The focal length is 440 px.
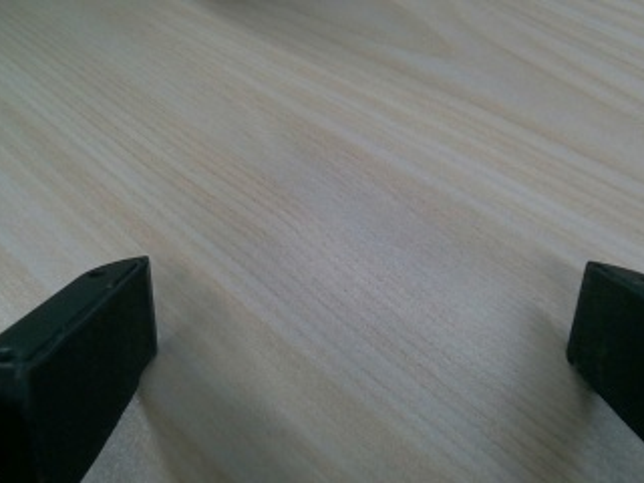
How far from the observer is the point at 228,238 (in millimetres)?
111

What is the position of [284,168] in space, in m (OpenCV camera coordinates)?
(-0.010, -0.020, 0.121)

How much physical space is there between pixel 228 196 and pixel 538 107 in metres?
0.096

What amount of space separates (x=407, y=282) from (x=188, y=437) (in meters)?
0.060

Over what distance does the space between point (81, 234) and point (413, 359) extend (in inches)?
3.47

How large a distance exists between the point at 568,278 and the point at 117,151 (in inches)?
4.90

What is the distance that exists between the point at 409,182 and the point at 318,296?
0.041 meters

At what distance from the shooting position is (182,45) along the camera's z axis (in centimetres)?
14.4

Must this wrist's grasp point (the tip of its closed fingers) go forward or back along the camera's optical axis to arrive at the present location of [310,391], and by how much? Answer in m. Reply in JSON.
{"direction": "back", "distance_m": 0.018}

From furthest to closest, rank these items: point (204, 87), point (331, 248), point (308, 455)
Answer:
point (204, 87)
point (331, 248)
point (308, 455)

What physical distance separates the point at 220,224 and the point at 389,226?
4.4cm

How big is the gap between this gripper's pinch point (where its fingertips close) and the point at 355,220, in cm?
1.2

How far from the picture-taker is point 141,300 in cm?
7.6

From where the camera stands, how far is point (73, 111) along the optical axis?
0.131m

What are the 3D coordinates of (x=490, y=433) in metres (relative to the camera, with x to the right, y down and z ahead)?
(0.035, 0.040, 0.091)

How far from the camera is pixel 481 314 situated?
10.3 centimetres

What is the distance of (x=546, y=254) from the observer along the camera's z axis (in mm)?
110

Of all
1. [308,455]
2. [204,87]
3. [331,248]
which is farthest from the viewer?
[204,87]

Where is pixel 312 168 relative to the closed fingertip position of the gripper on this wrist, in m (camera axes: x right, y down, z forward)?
(-0.010, -0.027, 0.009)

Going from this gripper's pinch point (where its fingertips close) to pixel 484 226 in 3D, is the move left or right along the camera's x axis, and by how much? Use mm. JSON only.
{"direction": "right", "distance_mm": 34}

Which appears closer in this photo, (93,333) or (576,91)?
(93,333)

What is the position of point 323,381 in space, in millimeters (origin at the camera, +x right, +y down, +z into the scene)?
(0, 31, 96)

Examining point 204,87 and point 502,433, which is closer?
point 502,433

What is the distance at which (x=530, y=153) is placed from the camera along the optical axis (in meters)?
0.124

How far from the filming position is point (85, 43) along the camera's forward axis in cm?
14.4

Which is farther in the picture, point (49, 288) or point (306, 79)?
point (306, 79)

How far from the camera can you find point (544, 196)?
118mm
